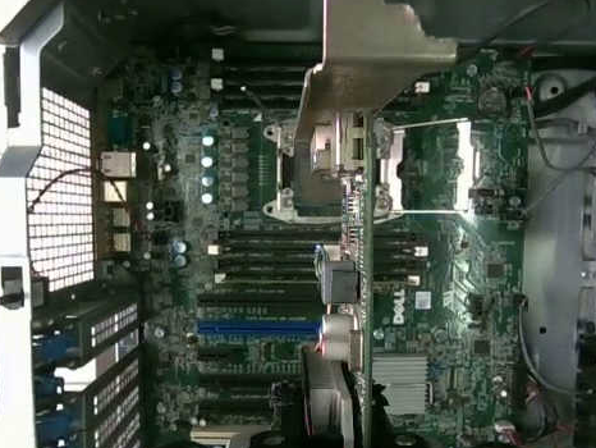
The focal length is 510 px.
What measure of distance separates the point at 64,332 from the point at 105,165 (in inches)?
4.98

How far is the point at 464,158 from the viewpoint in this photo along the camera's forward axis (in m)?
0.325

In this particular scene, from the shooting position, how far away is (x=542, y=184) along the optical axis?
1.235 ft

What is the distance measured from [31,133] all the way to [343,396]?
0.199 metres

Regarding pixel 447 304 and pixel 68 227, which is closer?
pixel 68 227

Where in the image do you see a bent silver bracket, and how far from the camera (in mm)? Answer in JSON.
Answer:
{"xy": [372, 48], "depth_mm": 93}

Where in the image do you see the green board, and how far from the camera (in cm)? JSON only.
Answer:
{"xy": [468, 265], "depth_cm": 37.5}

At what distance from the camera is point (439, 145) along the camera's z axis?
0.374 meters

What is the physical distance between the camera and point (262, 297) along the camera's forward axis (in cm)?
37.1

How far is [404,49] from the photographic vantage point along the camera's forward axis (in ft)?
0.307

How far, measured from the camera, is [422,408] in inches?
14.65

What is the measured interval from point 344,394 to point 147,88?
310 mm

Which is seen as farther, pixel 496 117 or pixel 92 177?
pixel 496 117

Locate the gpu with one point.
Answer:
(365, 291)

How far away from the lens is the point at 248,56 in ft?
1.209

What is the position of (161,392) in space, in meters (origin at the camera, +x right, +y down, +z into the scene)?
(-0.104, 0.129, 0.377)

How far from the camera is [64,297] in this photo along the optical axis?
292mm

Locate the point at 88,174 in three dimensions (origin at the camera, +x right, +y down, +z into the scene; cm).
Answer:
(-13.7, -3.2, 33.3)

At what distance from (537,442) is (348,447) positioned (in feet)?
1.101

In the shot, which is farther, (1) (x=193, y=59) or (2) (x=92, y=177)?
(1) (x=193, y=59)
